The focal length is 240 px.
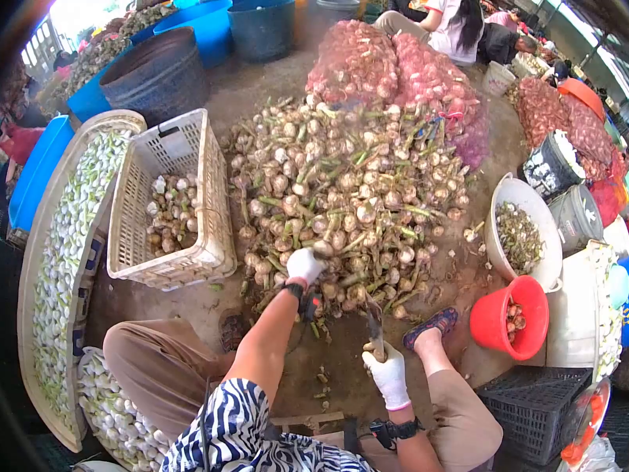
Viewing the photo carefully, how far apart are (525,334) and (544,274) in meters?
0.316

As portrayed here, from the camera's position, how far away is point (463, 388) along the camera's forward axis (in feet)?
1.382

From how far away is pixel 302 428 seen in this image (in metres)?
0.581

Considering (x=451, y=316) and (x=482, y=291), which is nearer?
(x=451, y=316)

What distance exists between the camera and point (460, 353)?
71.0 cm

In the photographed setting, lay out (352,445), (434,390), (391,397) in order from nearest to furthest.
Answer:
1. (391,397)
2. (352,445)
3. (434,390)

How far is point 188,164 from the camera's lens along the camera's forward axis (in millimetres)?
887

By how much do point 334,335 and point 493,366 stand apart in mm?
712

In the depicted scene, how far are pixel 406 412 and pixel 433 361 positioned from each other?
1.001 feet

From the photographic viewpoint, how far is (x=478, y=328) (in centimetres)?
68.4

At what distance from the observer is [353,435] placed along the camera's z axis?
43.9cm

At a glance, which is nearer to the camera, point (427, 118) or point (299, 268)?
point (299, 268)

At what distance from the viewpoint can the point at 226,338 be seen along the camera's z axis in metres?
0.687

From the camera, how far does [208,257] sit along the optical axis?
603mm

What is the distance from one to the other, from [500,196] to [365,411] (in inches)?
44.36

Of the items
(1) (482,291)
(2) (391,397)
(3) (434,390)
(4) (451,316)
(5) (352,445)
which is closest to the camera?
(2) (391,397)

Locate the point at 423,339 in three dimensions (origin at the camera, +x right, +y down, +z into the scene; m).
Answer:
(0.337, 0.327, 0.653)

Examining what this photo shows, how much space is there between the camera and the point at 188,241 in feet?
2.509

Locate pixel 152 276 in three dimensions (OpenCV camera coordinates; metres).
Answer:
(-0.489, 0.114, 0.595)

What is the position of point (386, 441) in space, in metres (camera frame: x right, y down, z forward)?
(0.131, 0.412, 0.333)

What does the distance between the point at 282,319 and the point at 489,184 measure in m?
1.183

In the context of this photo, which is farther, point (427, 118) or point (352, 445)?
point (427, 118)

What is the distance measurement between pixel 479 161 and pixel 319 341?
3.547 feet
